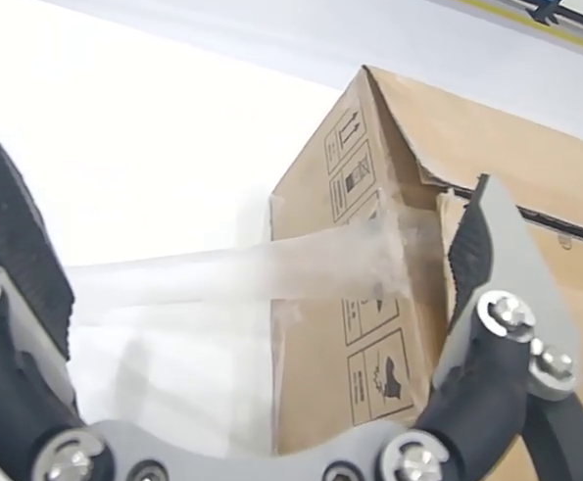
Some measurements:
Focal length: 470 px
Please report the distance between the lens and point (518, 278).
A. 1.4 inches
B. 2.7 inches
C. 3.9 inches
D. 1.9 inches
C.

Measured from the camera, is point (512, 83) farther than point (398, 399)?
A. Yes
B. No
A.

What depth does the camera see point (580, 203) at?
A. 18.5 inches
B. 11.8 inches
B.

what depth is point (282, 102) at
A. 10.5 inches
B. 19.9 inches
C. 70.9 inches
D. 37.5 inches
B.

